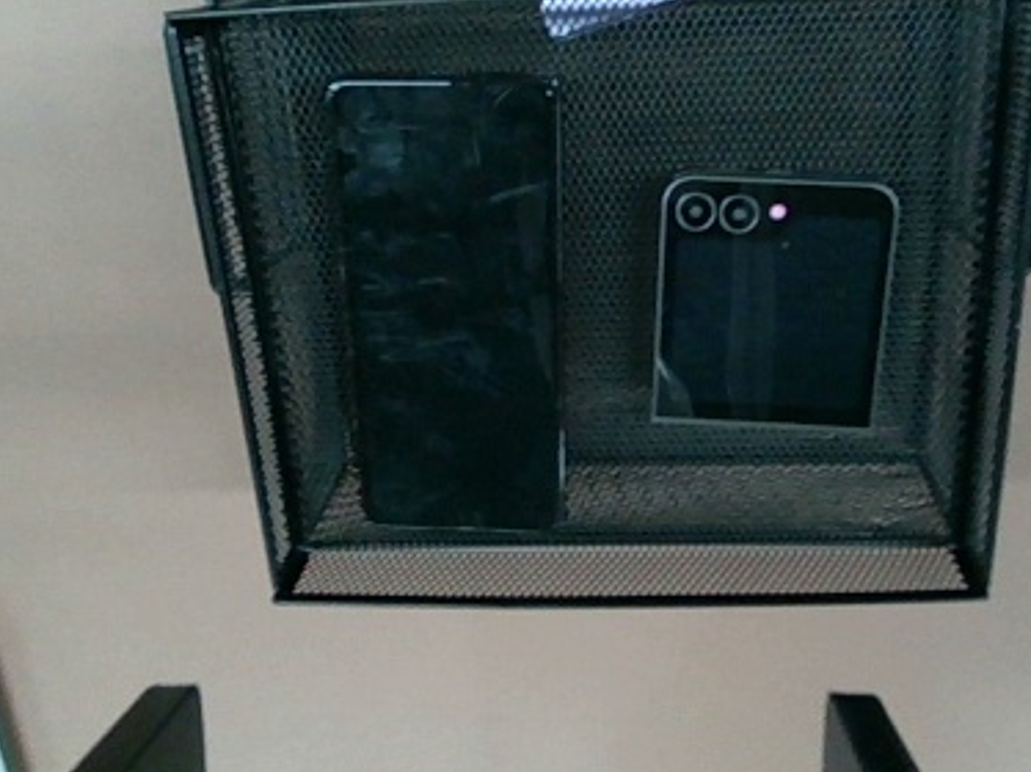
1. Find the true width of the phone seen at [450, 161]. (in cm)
6.8 cm
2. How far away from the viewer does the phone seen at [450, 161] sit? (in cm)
32.9 cm
